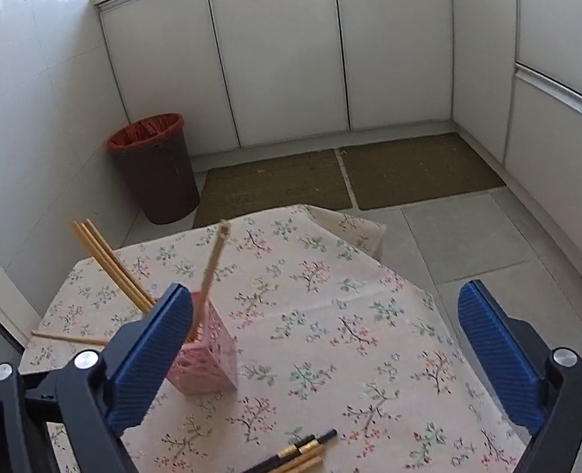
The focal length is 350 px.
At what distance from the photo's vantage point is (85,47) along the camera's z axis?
0.822m

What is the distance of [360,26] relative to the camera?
935 millimetres

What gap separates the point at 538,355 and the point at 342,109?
46.37 inches

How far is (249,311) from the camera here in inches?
17.63

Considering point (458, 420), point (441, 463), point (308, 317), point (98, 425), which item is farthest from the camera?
point (308, 317)

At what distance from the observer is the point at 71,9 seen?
2.323ft

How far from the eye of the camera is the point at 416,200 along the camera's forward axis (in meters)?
0.969

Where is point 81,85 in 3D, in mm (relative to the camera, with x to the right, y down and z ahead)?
(-646, -424, 827)

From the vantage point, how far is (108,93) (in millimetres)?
983

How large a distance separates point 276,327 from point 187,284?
0.158 m

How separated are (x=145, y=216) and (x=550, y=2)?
134.3cm

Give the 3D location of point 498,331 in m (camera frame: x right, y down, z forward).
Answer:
(0.056, 0.028, 0.081)

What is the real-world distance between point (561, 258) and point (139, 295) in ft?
2.954

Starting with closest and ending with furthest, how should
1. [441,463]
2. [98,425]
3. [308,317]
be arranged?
[98,425], [441,463], [308,317]

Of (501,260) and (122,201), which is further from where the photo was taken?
(122,201)

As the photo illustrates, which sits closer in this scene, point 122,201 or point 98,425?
point 98,425

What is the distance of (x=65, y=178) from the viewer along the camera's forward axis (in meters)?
0.773

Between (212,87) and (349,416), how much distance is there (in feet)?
3.487

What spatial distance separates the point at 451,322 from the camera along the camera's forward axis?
0.648 meters

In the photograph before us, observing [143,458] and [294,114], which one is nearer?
[143,458]

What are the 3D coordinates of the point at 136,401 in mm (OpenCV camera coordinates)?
(-41, 44, 78)

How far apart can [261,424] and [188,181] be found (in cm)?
89.6

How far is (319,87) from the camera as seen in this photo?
1079 mm
